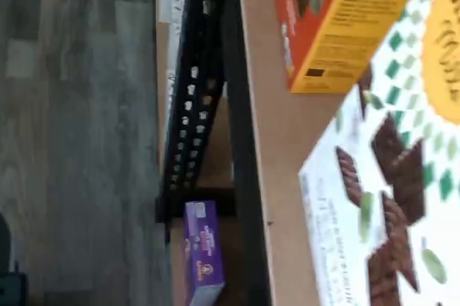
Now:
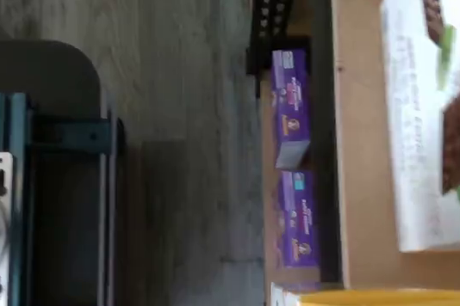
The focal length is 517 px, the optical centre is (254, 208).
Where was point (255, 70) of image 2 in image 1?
[164, 219]
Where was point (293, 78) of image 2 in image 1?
[205, 226]
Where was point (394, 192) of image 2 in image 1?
out of view
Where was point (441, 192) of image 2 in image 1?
out of view
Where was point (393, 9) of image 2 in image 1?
[313, 175]
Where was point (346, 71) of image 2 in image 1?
[275, 225]
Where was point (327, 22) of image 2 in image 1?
[254, 184]
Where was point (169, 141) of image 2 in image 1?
[74, 290]
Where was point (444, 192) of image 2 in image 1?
out of view
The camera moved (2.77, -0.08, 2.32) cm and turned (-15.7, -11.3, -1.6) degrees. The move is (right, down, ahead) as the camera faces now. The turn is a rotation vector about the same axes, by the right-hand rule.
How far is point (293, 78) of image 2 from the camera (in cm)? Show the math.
In image 1: (205, 226)
Lens distortion: small
Corrected for the turn = (205, 226) rotated by (15.7, 11.3, 1.6) degrees = (310, 81)
Disparity in x = 310 - 293 = 17 px
Pixels from centre = 310 - 254 = 56 px
Depth = (focal length * move right - pixels from centre * move ahead) / disparity = (517 * 2.77 - 56 * 2.32) / 17 = (1432.09 - 129.92) / 17 = 1302.17 / 17 = 76.6 cm
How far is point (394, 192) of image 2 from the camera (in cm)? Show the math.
In image 1: out of view, so can't triangulate
Depth: about 29.1 cm
